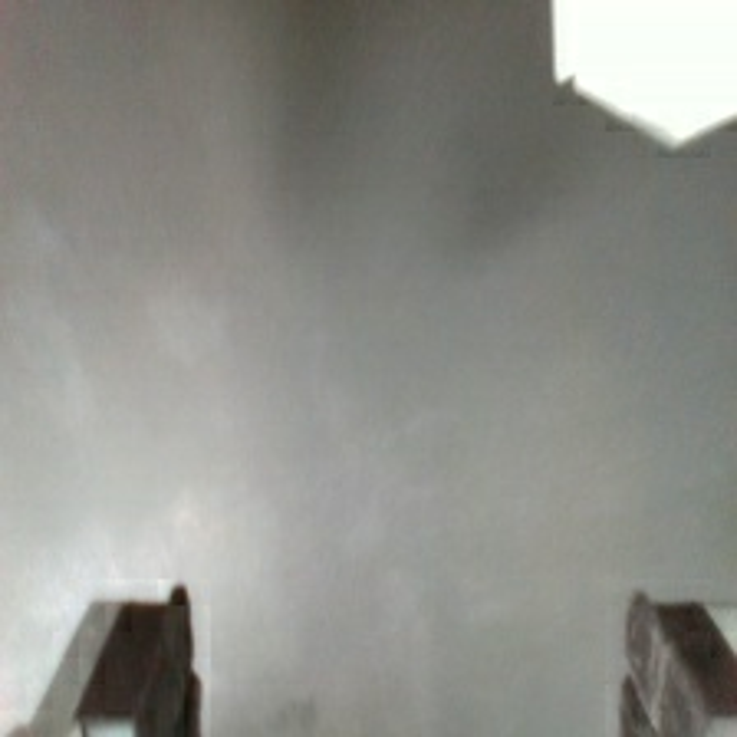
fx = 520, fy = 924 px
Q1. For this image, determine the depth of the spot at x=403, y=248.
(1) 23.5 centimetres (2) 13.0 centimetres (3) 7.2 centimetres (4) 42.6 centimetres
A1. (2)

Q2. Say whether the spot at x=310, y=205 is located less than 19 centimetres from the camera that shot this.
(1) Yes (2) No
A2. (1)

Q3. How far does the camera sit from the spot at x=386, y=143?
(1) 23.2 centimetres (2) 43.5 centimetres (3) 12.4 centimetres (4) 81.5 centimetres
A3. (3)

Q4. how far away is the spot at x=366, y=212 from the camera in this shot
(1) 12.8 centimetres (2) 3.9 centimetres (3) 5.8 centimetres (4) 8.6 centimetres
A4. (1)

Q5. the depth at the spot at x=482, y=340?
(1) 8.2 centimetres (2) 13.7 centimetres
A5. (2)

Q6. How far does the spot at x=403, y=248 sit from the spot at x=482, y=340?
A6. 2.6 centimetres

